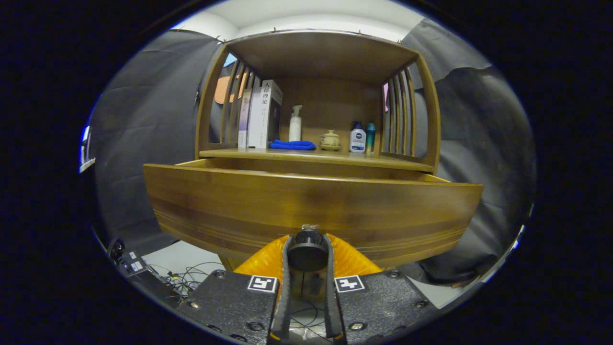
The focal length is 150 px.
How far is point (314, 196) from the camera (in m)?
0.139
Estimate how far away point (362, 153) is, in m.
0.545
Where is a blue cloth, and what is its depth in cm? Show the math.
Position in the image: (288, 145)
Opposite edges: (270, 143), (315, 146)
Span in pixels = sqrt((315 - 270)^2 + (146 - 143)^2) = 45 px
True span ≈ 14.0 cm
Depth = focal length * true span / span in pixels = 150 * 14.0 / 45 = 46.7 cm
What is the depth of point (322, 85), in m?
0.547
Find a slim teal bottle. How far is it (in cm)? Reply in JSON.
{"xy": [371, 131], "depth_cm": 54.8}
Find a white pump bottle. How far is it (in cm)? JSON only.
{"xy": [294, 121], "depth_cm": 54.8}
